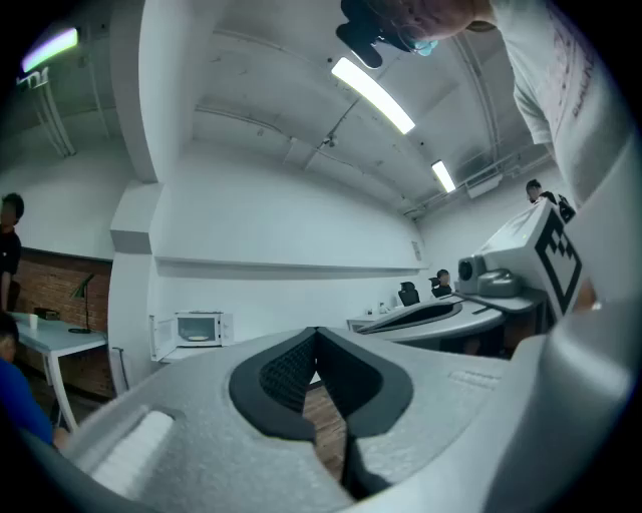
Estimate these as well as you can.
**Which is nearer in depth, the white microwave at (198, 329) or pixel (237, 249)?**
The white microwave at (198, 329).

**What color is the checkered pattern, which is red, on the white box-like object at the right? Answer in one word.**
Black

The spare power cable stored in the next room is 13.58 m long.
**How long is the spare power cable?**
13.58 m

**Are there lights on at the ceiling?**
Yes, there are.

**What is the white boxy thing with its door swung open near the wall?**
It is a microwave.

